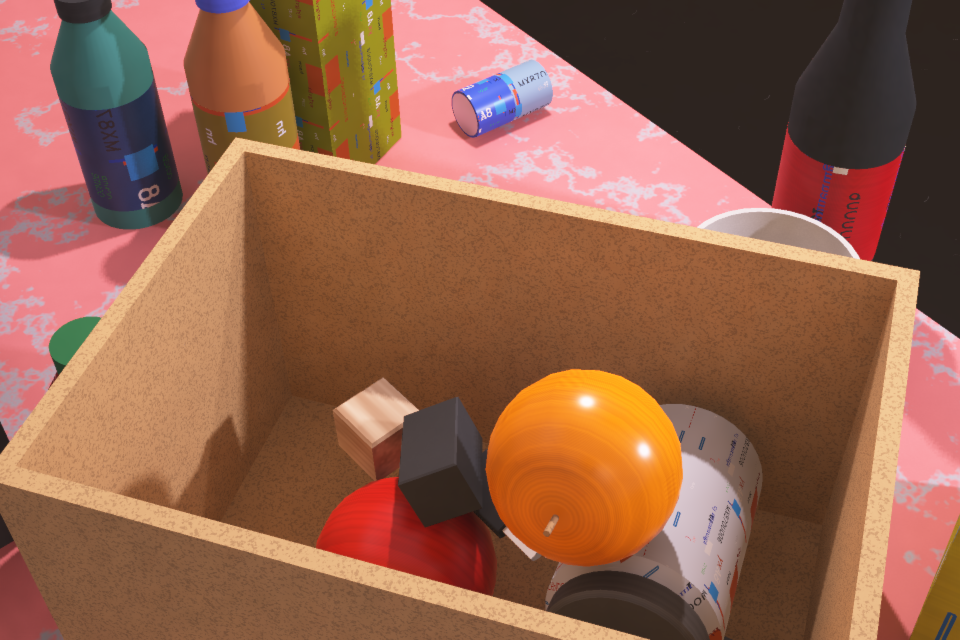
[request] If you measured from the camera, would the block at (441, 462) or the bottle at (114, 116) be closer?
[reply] the block
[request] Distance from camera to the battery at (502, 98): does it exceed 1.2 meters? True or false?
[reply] false
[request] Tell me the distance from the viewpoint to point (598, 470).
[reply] 0.431 meters
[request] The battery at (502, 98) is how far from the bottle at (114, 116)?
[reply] 0.249 meters
